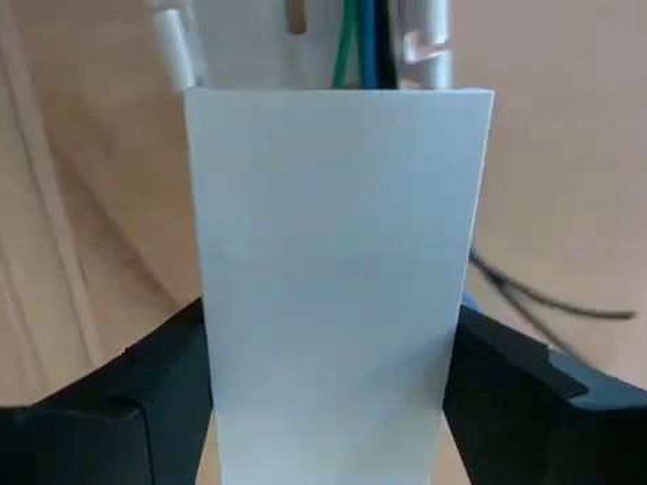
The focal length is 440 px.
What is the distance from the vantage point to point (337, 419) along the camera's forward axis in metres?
0.093

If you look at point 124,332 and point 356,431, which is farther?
point 124,332

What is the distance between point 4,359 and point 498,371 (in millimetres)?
145

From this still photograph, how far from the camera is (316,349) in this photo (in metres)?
0.085

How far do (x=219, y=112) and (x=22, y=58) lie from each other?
0.062 meters

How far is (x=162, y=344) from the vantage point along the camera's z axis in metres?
0.073

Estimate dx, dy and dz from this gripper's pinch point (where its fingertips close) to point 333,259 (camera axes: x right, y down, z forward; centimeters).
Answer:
(-0.1, -1.6, -3.2)

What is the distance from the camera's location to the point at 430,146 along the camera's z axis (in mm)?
70

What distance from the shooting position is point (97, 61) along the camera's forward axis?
94 mm

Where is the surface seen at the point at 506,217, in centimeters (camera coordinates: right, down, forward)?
(4.9, -0.7, 12.2)

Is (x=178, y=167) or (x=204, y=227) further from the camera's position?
(x=178, y=167)

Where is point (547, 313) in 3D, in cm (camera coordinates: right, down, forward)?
(7.0, 2.2, 14.1)

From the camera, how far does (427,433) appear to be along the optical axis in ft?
0.314

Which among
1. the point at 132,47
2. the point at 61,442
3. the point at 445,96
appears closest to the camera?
the point at 61,442

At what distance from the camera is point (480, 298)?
136mm

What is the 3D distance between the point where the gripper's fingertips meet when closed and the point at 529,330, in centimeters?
7.3

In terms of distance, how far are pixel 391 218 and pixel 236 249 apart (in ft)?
0.090

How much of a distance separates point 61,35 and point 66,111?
0.054 feet

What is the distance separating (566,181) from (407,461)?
3.20 inches

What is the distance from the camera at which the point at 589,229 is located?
0.415ft

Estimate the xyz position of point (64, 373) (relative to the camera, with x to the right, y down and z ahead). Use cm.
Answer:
(-8.7, 4.4, 13.9)

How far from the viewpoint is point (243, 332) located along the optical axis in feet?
0.272

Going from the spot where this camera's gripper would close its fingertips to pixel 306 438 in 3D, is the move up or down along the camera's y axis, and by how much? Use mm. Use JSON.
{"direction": "down", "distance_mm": 24}

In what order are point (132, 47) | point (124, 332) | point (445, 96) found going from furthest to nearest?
point (124, 332) → point (132, 47) → point (445, 96)

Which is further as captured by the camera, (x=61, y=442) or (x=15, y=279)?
(x=15, y=279)

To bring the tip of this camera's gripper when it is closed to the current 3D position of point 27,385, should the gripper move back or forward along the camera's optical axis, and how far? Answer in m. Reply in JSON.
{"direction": "forward", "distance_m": 0.030}

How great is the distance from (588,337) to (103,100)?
6.29 inches
